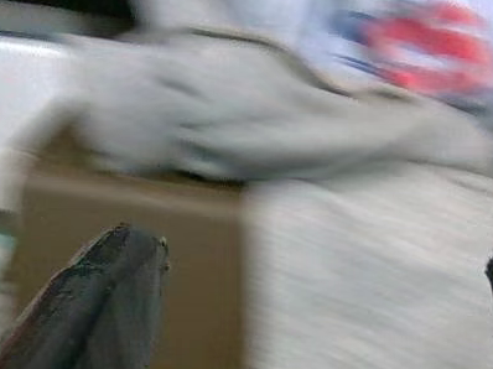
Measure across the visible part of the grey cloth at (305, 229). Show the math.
Actual span ≈ 15.6 cm
Endpoints: (249, 334), (382, 86)
Span in the image = √((382 - 249)² + (334 - 86)²) = 281 px
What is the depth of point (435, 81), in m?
0.324
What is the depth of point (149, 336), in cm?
9.4
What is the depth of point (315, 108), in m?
0.258
